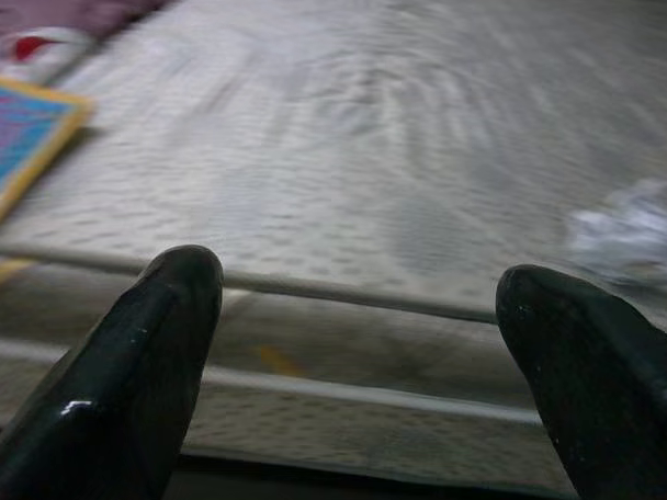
**Question:** The surface at (222, 103) — depth in meters?
**Answer:** approximately 0.483m

**Question:** The surface at (613, 182) is how far from the camera in meters?
**Answer:** approximately 0.450m

**Question:** Depth estimate for the surface at (416, 50), please. In meters, please.
**Answer:** approximately 0.687m

**Question:** I'm checking: the surface at (376, 66) further than 0.2m from the camera?
**Answer:** yes

**Question:** Compute the depth of the surface at (151, 224) in camera coordinates. In meters, please.
**Answer:** approximately 0.326m

